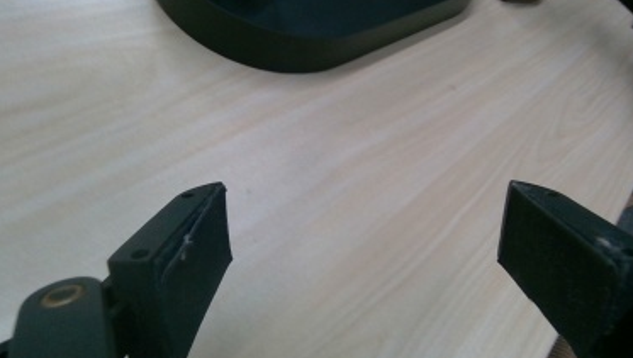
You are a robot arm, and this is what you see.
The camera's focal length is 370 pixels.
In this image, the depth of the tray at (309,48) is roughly 20.3 centimetres.
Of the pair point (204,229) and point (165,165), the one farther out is point (165,165).
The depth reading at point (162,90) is 18.6 centimetres.
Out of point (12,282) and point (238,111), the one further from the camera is point (238,111).
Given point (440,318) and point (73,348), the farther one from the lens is point (440,318).
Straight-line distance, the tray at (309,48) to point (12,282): 16.6 centimetres.
